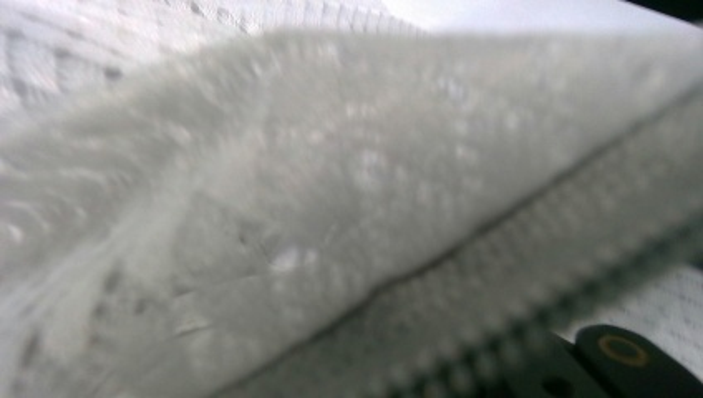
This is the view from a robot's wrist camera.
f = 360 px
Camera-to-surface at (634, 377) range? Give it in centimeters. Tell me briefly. Depth: 4.7 cm.
